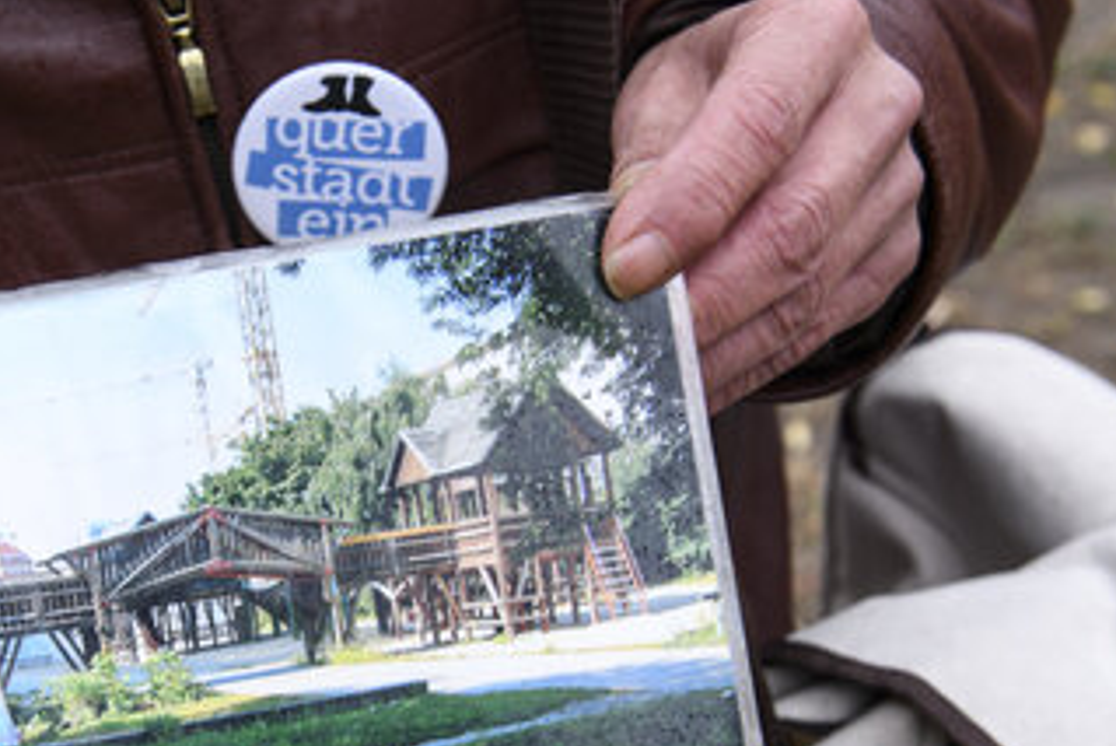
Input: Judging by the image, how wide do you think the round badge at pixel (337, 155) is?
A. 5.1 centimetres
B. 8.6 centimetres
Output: A
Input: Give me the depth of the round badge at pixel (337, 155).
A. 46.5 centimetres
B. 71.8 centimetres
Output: A
